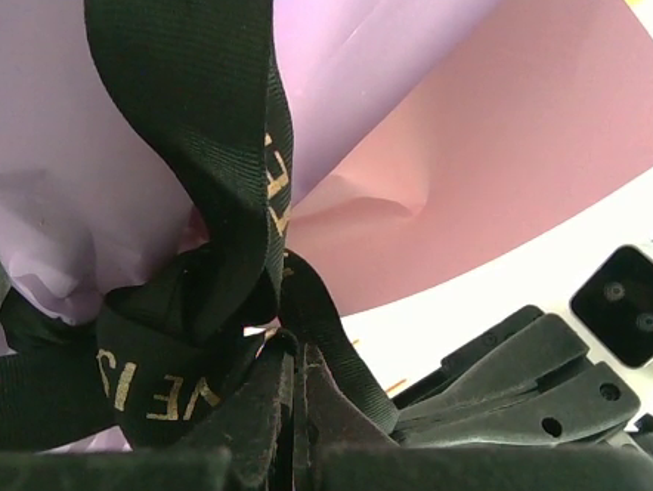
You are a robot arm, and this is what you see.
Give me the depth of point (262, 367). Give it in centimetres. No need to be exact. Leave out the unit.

12

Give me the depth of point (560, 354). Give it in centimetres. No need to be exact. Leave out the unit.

23

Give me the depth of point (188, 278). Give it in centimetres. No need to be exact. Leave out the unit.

13

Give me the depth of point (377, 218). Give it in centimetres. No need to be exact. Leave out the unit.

16

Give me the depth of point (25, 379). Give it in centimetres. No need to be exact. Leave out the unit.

14

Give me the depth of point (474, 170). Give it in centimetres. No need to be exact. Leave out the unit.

15

